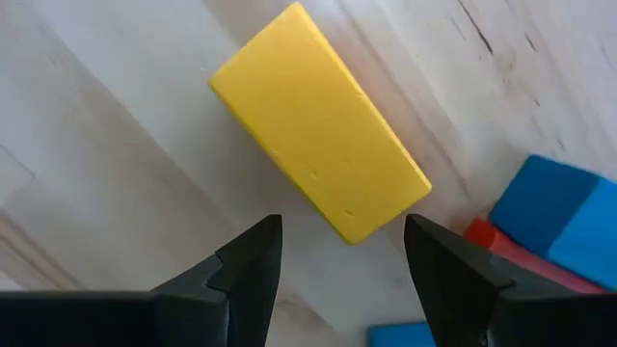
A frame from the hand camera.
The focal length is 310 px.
Input: Suppose another picture is butted against this photo's left edge. Is the red block at (483, 234) nearer that shared border than the opposite edge?
Output: no
Input: To put the red block at (483, 234) dead centre, is aiming the camera a bit more to the right the correct fix?
Output: yes
